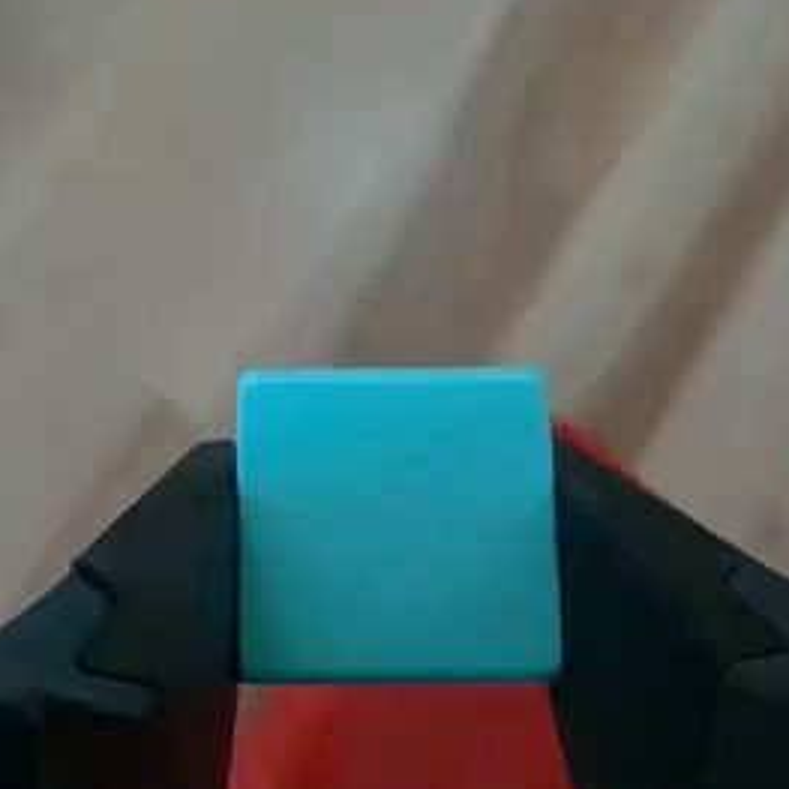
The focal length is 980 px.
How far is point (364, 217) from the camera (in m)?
0.21
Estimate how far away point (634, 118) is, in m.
0.23
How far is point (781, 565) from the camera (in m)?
0.23
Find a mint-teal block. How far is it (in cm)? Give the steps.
Pixel: (394, 460)
Endpoints: (396, 369), (400, 678)
Size in pixels = sqrt((400 - 396)**2 + (678 - 369)**2) = 309 px
Real size ~ 2.9 cm
Distance = focal length * real size / size in pixels = 980 * 2.9 / 309 = 9.2 cm
